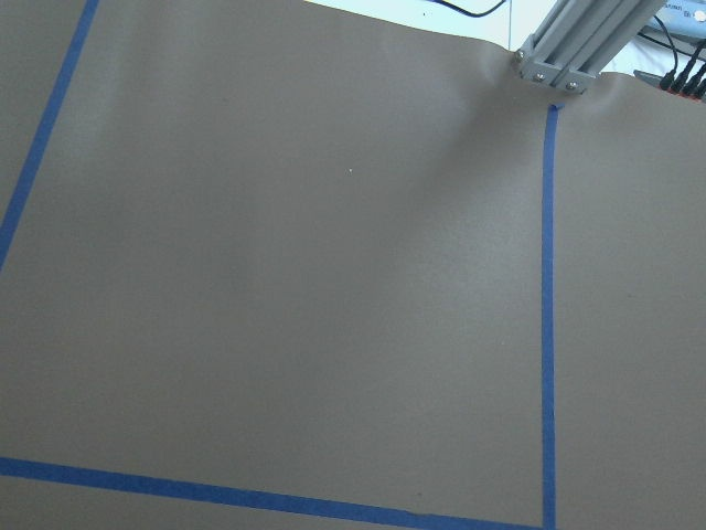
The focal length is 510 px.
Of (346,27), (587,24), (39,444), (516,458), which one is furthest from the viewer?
(346,27)

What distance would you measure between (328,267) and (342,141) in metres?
0.107

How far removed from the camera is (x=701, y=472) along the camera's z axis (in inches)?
15.21

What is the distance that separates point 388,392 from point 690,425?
24.1cm

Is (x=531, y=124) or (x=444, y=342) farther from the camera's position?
(x=531, y=124)

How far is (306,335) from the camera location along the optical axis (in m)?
0.364

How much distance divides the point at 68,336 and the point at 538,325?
33.7cm

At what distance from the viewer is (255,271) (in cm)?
37.1

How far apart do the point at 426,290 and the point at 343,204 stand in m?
0.092

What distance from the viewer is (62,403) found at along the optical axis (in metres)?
0.325

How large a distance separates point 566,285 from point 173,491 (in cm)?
32.4

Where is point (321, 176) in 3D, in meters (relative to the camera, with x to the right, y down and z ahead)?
(-0.025, -0.072, 0.402)

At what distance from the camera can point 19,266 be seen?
1.130ft

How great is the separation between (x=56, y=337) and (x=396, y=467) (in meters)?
0.242

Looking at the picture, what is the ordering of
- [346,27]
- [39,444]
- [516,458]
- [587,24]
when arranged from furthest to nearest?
[346,27] → [587,24] → [516,458] → [39,444]

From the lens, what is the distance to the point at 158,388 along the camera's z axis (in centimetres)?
33.8

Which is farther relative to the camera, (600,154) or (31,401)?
(600,154)

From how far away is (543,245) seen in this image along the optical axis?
1.372ft

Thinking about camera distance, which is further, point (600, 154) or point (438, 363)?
point (600, 154)

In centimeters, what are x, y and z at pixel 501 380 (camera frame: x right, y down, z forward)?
(11.0, 8.4, 38.0)

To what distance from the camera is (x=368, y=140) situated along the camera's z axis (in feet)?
1.373

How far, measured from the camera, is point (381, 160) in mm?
415

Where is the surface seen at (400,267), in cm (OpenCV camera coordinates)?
(3.7, 0.0, 39.1)
